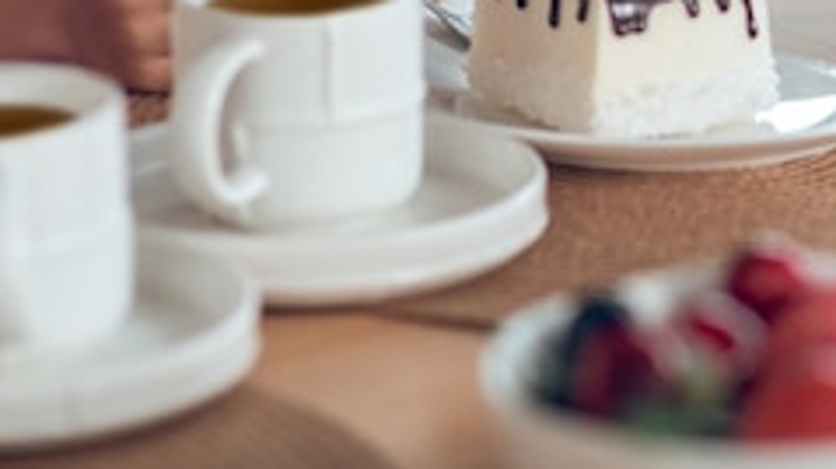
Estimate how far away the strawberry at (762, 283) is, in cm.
134.1
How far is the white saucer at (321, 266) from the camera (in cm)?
153.0
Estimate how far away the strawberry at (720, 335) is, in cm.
131.0
